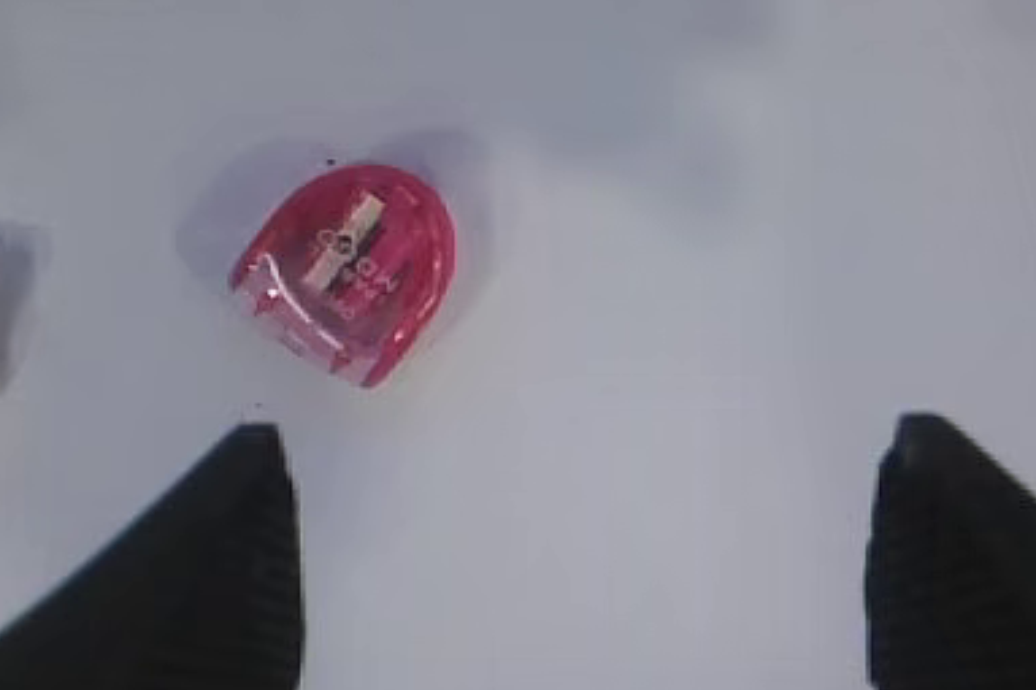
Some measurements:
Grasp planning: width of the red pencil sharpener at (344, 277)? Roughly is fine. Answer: 4 cm
